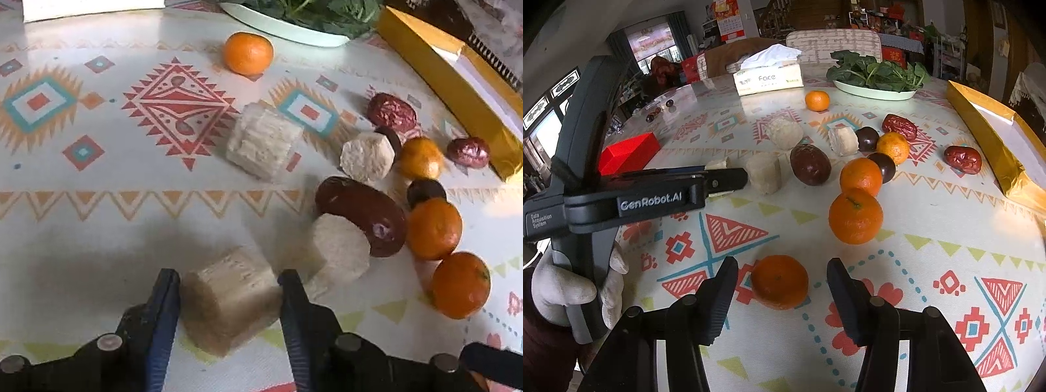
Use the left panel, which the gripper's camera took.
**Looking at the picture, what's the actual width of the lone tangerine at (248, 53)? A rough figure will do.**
About 0.04 m across.

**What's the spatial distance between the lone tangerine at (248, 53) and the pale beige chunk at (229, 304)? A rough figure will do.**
Approximately 0.18 m.

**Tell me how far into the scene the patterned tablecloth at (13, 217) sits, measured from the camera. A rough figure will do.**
The patterned tablecloth at (13, 217) sits about 0.13 m away.

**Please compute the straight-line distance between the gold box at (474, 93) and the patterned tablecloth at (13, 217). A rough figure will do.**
About 0.40 m, straight-line.

